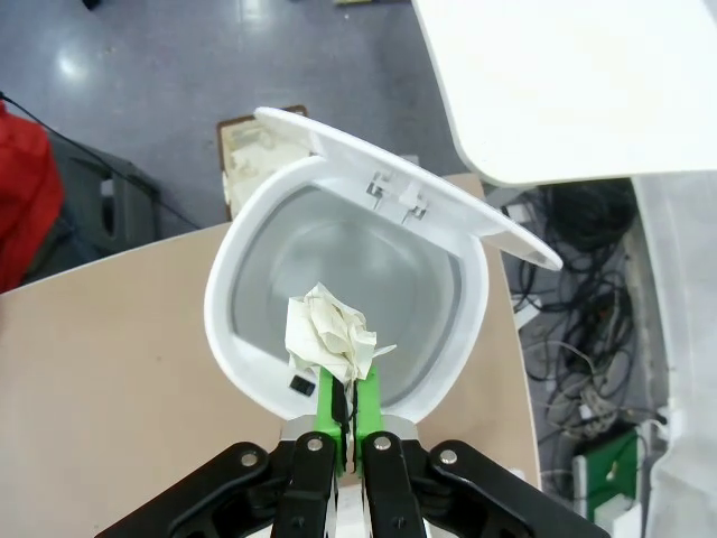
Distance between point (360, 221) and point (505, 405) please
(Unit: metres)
0.220 metres

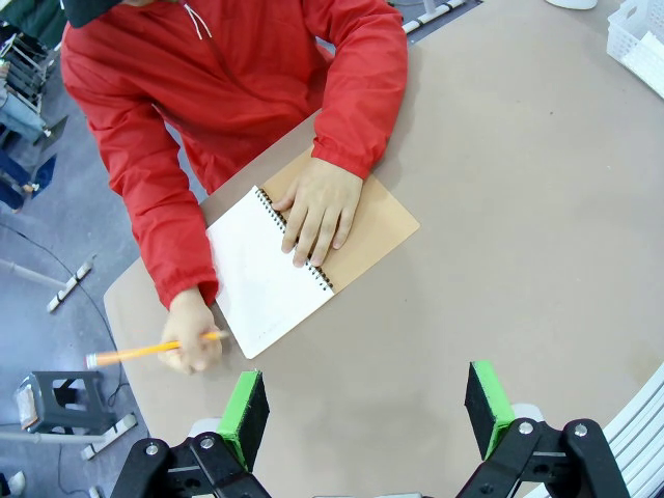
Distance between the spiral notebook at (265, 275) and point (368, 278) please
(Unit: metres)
0.141 metres

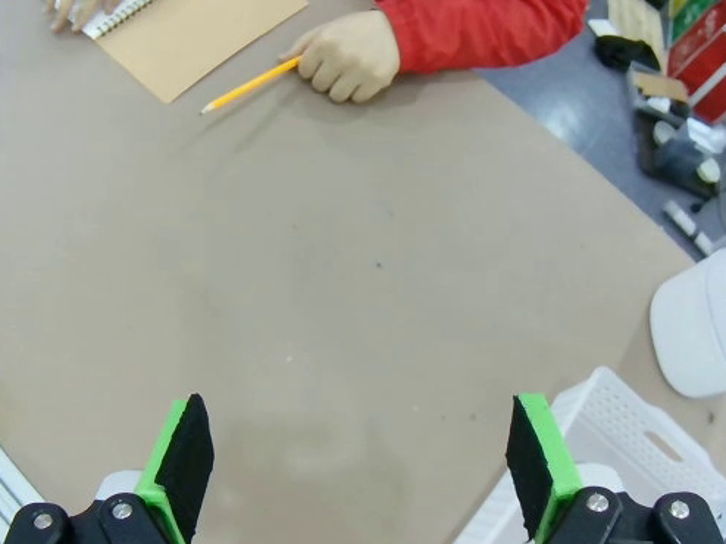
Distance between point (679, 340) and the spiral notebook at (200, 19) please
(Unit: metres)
0.597 metres

